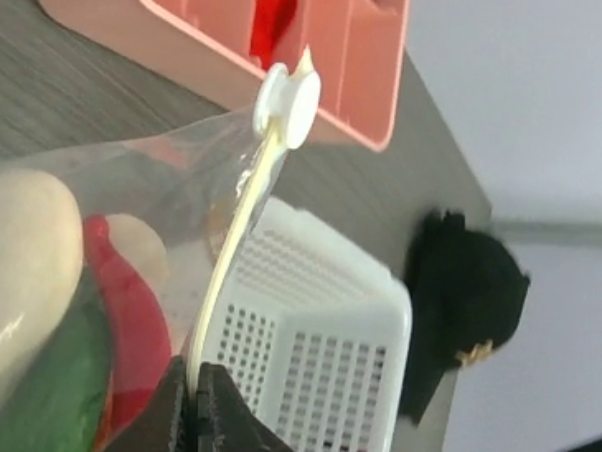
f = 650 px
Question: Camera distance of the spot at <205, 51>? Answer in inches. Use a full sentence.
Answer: The camera sees the spot at <205, 51> at a depth of 14.2 in.

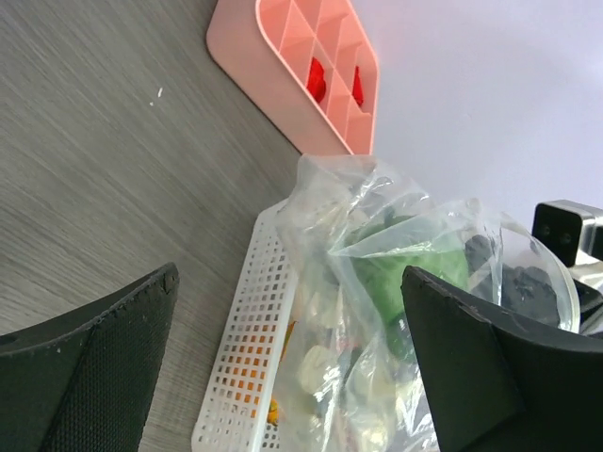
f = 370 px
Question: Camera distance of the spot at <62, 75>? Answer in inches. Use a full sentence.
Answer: The camera sees the spot at <62, 75> at a depth of 11.0 in.

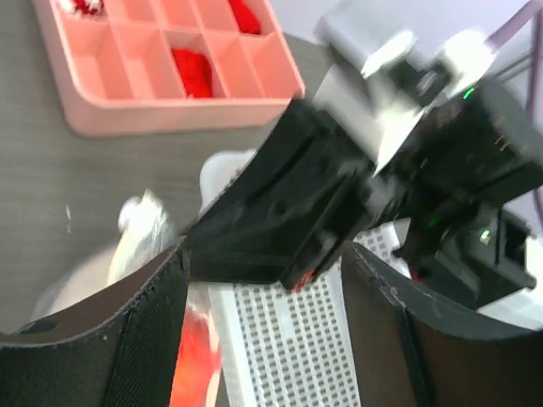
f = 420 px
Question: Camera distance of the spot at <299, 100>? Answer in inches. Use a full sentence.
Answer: The camera sees the spot at <299, 100> at a depth of 9.0 in.

